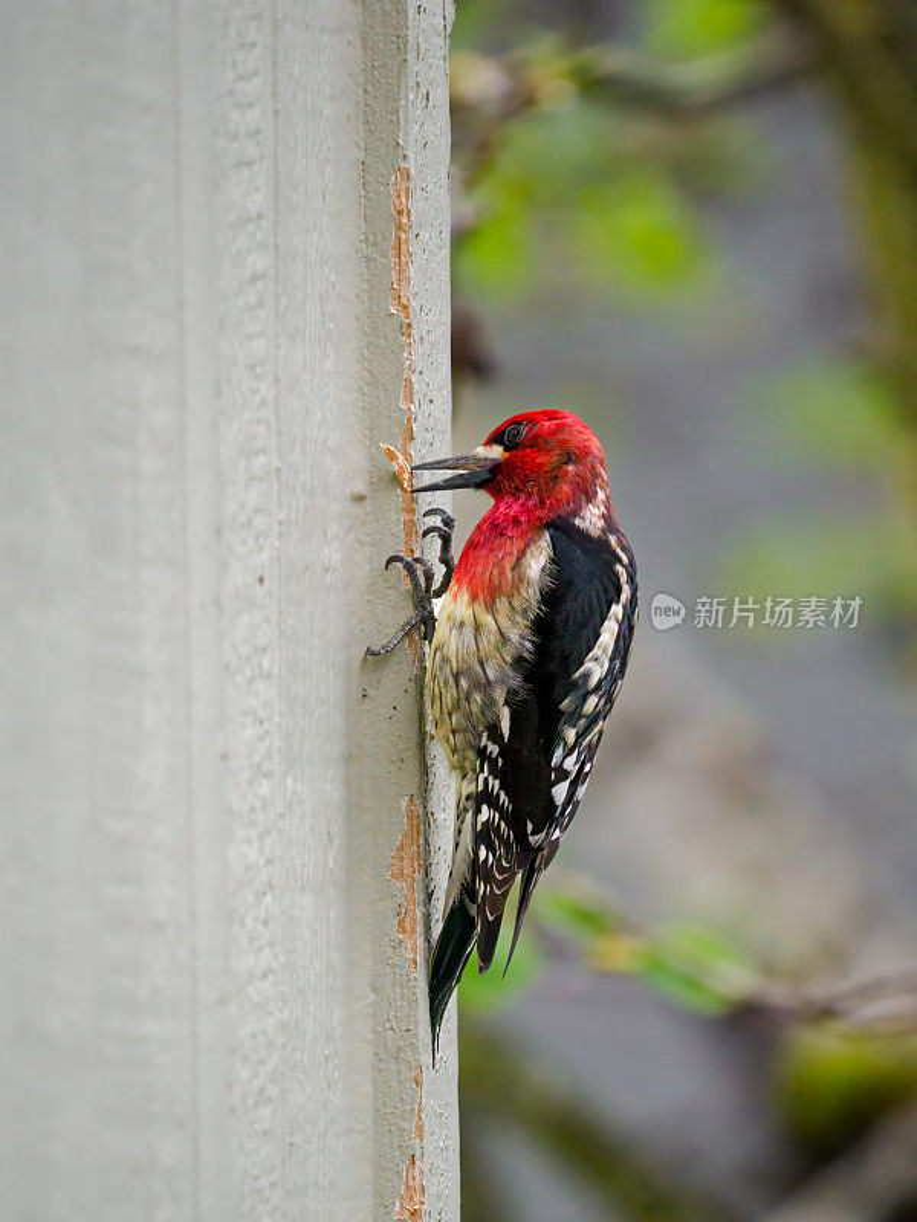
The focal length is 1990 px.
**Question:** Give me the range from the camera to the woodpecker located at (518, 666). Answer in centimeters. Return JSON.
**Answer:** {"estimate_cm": 60.5}

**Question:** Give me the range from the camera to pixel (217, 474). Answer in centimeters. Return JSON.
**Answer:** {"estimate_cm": 43.7}

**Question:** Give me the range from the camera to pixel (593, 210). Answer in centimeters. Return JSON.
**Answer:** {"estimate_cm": 86.4}

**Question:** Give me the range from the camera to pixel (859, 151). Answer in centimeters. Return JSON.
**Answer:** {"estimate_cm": 88.8}

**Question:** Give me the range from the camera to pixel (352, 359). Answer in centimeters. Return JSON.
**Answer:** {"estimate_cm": 52.2}

